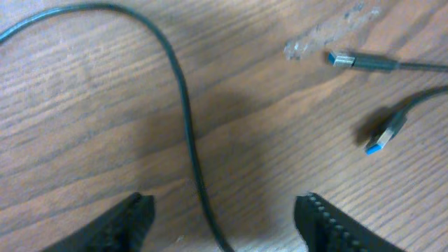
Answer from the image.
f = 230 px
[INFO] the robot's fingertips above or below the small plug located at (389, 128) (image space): below
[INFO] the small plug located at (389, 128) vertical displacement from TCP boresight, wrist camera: 1.2 centimeters up
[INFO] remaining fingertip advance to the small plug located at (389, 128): 5.0 centimeters
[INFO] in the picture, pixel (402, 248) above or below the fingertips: below
